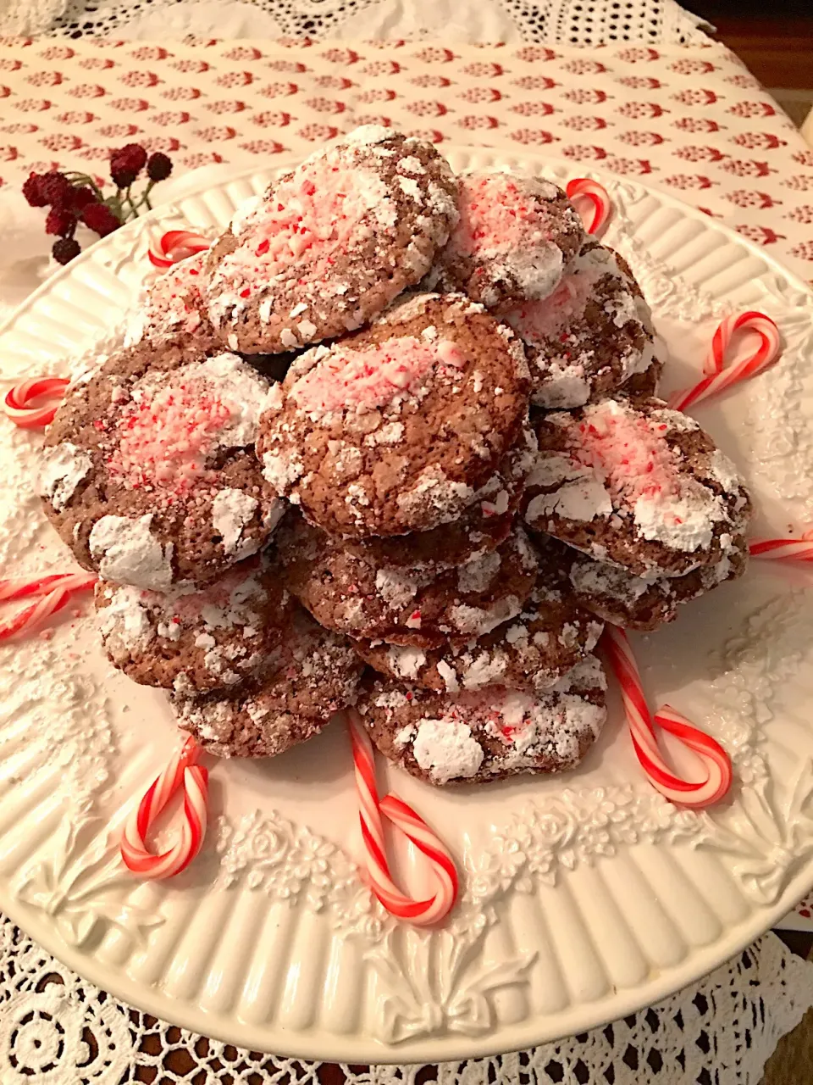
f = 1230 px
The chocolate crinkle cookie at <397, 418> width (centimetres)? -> 6.5 cm
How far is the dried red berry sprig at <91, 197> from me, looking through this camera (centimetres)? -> 49.1 cm
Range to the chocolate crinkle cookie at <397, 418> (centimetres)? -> 27.9 cm
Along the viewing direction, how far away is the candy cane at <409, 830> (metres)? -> 0.324 m
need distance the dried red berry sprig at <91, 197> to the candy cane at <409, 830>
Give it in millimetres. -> 300 mm
